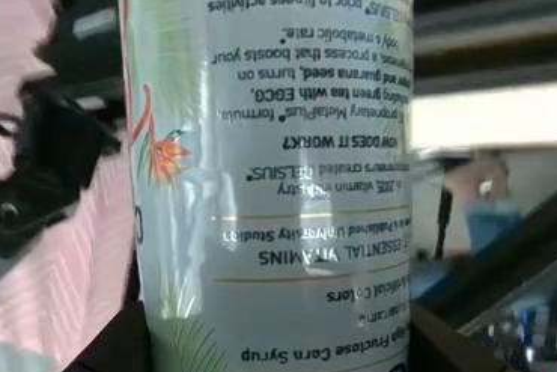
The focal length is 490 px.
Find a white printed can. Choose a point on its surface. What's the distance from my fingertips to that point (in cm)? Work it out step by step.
Where the fingertips would meet: pixel (282, 327), depth ≈ 10.9 cm
White printed can: pixel (267, 199), depth ≈ 7.9 cm
Ahead = object depth − fingertip depth = 7.9 − 10.9 = -3.0 cm
Right of the fingertips ≈ -0.5 cm
Down from the fingertips ≈ -2.6 cm
Distance = √(ahead² + right² + down²) = √((-3.0)² + (-0.5)² + (-2.6)²) = 4.0 cm
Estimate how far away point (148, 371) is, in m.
0.09
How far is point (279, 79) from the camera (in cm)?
7.7
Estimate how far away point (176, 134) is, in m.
0.08
